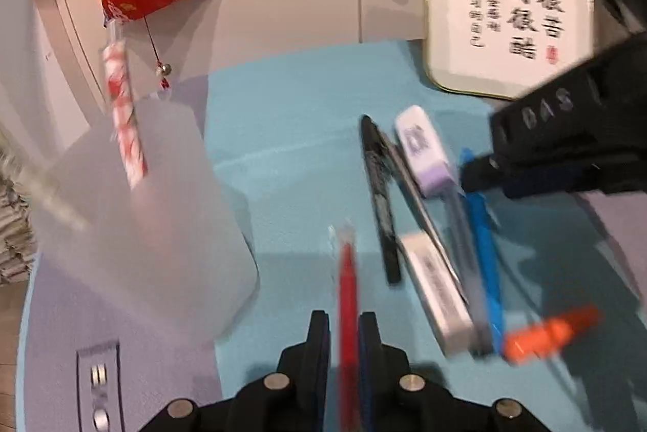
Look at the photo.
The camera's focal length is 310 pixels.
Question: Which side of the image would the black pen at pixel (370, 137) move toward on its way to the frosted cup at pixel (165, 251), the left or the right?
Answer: Left.

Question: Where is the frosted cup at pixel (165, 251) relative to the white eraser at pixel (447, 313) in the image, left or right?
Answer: Left.

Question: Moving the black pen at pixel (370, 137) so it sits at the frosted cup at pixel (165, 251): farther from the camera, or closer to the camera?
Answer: Closer.

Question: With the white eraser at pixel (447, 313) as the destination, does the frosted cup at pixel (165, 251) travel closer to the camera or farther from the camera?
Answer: Farther.

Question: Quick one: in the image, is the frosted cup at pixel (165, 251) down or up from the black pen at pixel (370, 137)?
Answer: Down.

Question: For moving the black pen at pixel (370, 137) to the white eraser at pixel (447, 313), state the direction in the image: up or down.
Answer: Down.

